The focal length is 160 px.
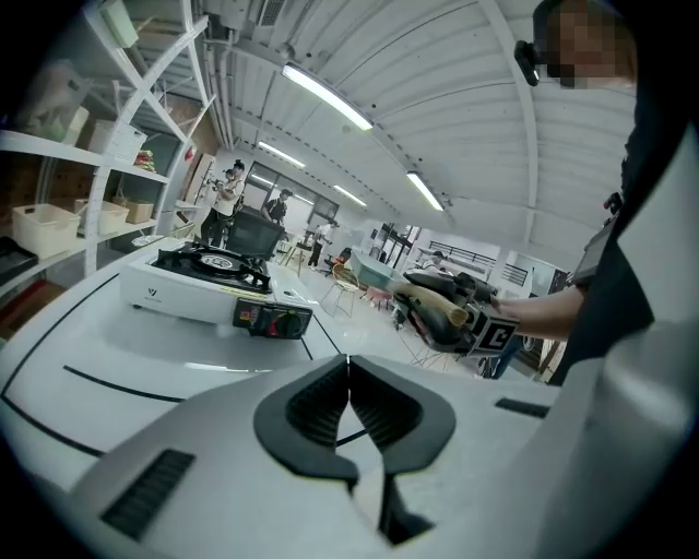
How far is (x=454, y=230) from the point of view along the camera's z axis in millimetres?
3760

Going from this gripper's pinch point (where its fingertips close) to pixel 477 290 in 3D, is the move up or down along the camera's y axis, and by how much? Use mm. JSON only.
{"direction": "up", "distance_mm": 38}

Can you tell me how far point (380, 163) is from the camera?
2.752 m

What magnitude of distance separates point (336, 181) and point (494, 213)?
12.506 feet

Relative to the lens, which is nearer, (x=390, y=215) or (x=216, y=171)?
(x=216, y=171)

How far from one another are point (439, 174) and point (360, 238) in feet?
8.262

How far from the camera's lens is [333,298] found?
119.32 inches

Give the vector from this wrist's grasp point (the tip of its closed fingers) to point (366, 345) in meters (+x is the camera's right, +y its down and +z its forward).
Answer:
(0.222, 0.799, 1.934)

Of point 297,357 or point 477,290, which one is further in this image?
point 297,357

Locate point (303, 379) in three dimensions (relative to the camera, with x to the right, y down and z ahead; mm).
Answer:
(-23, 50, 73)

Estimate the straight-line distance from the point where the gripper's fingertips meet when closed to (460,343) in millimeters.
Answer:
165

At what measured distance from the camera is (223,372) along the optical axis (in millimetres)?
170

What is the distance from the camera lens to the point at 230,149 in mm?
3009

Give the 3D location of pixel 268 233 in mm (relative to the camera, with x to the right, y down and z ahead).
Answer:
(-765, -447, 1449)

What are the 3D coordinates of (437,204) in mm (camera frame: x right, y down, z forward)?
(1627, -1382, 2660)

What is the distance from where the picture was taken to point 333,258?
14.473 ft

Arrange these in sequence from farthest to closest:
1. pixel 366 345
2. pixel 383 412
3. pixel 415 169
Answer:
pixel 415 169
pixel 366 345
pixel 383 412

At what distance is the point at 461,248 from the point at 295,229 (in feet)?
14.328

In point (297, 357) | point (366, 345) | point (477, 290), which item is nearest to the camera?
point (477, 290)

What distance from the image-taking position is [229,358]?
7.70 inches

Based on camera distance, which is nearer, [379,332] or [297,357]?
[297,357]

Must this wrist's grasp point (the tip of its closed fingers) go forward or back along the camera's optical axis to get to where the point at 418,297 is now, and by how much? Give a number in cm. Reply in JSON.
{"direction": "forward", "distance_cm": 10.6}

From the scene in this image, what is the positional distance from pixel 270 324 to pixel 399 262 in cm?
431.9

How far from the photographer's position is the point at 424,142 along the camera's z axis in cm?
177.8

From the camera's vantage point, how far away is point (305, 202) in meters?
4.115

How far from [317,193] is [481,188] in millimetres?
3737

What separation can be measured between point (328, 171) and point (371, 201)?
1.528 metres
